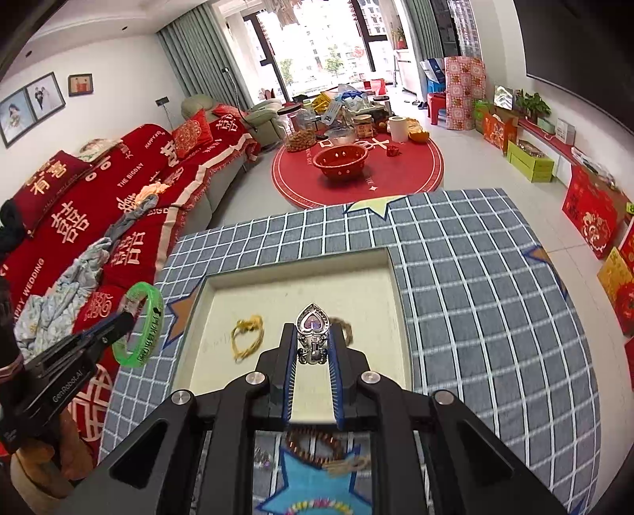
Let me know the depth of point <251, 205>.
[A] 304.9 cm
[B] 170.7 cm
B

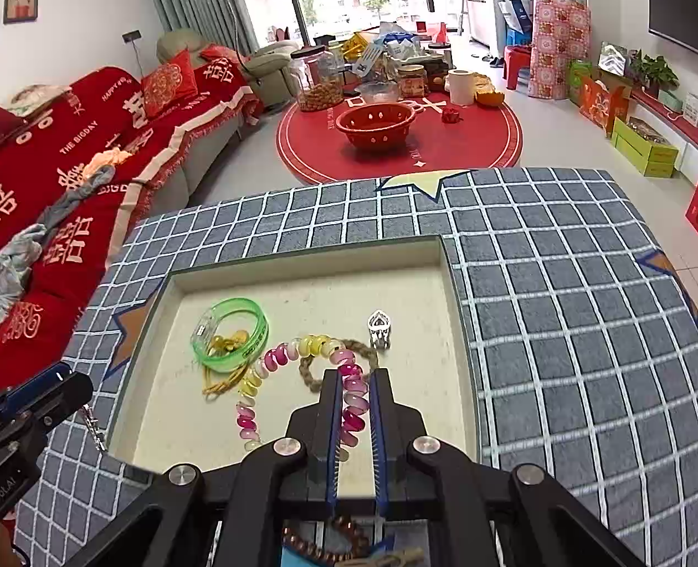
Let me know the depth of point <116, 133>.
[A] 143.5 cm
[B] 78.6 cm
A

